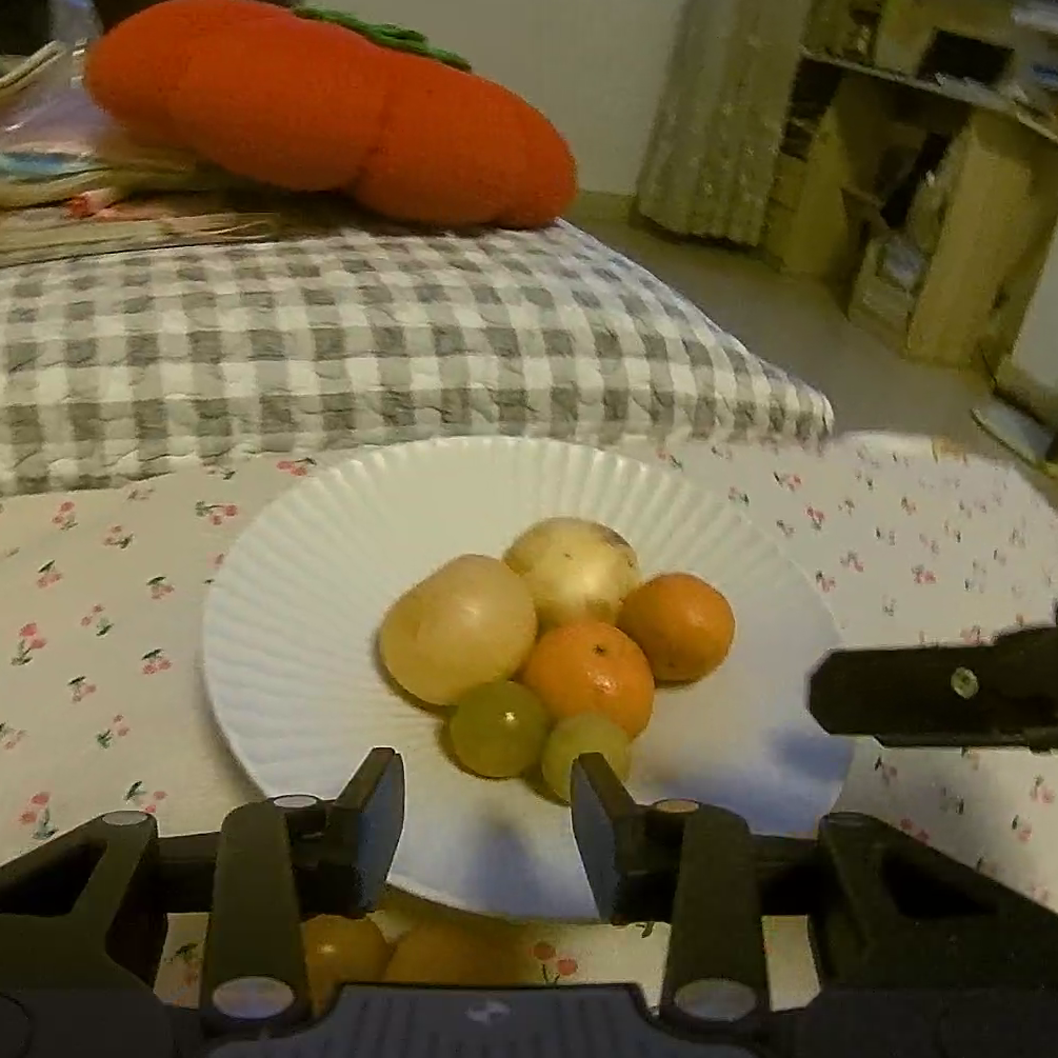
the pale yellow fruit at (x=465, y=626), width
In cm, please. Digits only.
5.0

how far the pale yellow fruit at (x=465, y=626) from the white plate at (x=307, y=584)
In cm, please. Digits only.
6.3

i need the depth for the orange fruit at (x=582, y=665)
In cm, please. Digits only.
23.2

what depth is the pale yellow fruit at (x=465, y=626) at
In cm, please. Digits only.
23.2

